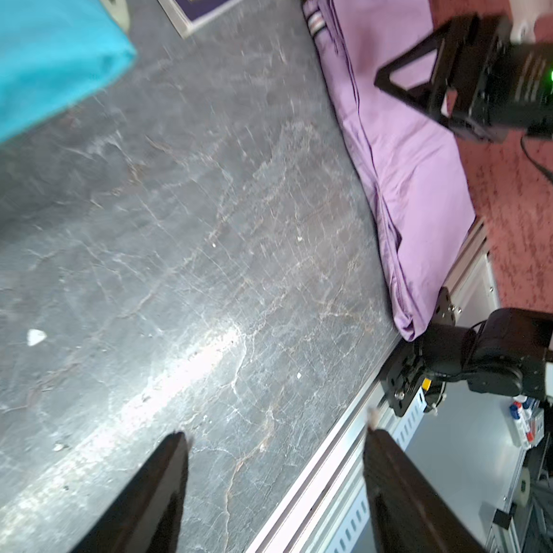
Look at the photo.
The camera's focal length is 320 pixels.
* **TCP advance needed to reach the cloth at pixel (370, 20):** 365 mm
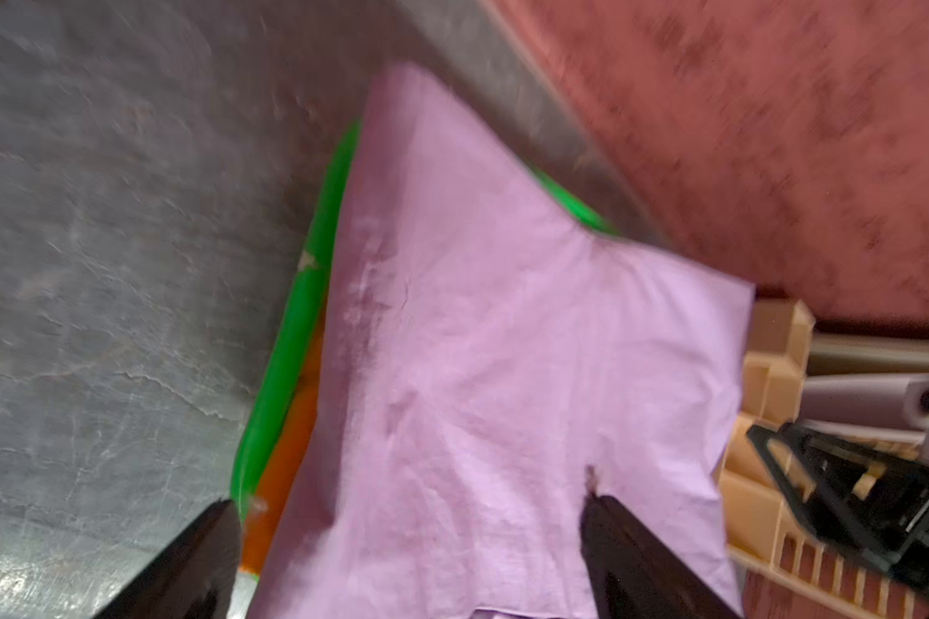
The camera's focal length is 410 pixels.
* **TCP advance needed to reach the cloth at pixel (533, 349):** 136 mm
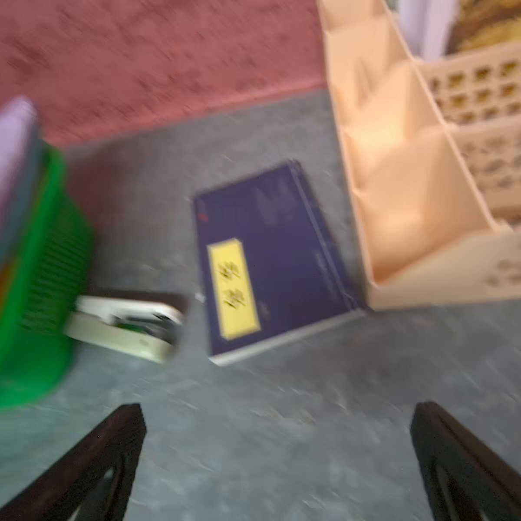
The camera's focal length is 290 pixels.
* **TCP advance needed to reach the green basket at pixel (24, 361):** 102 mm
